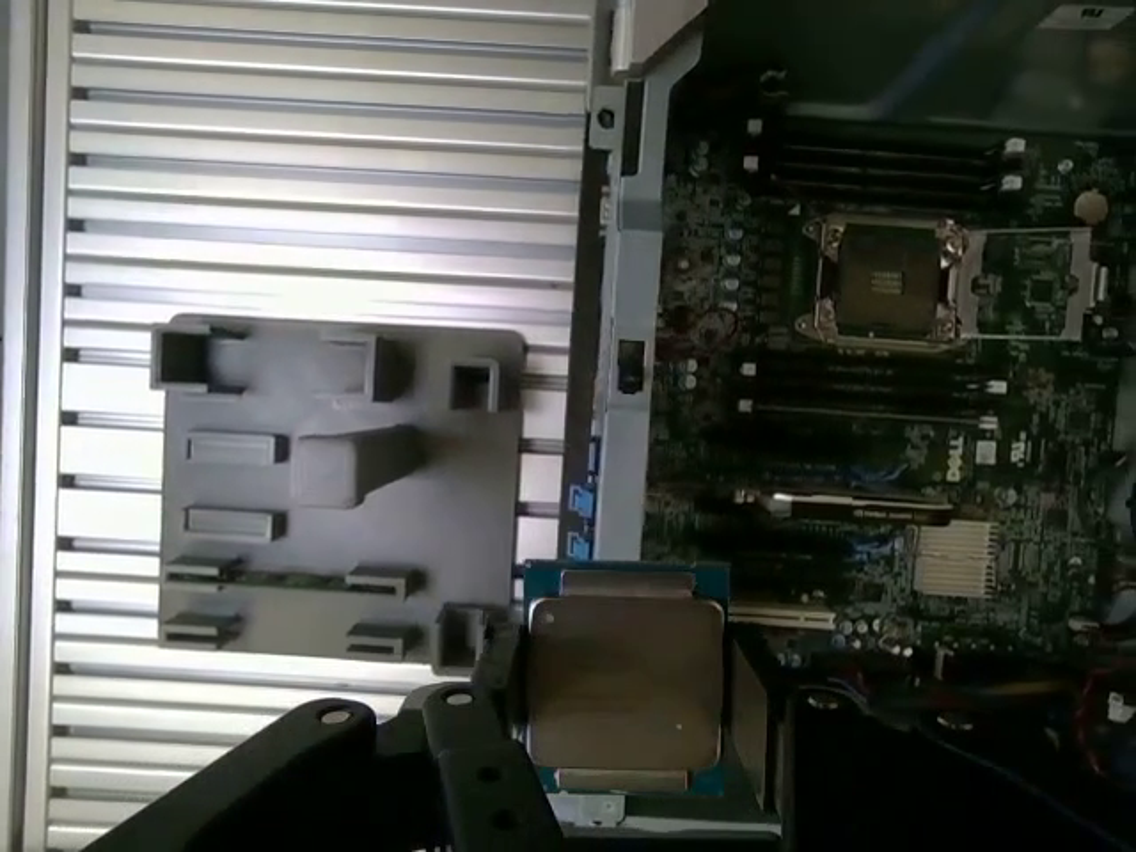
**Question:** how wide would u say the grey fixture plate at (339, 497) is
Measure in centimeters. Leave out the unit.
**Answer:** 21.6

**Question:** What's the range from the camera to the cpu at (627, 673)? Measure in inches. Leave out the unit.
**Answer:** 6.1

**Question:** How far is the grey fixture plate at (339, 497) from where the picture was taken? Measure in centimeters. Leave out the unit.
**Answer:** 29.0

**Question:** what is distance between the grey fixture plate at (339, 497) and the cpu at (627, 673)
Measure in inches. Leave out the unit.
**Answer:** 6.9

